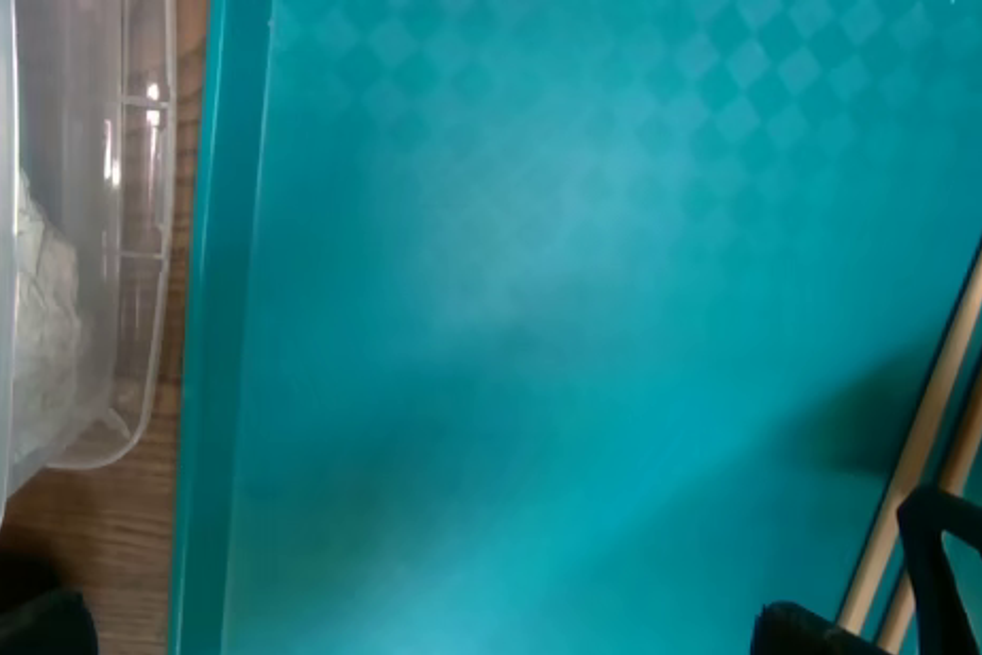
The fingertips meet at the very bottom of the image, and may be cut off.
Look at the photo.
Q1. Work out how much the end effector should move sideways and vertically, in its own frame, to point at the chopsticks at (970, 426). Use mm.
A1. right: 199 mm; down: 51 mm

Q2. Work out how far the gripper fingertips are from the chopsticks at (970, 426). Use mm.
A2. about 252 mm

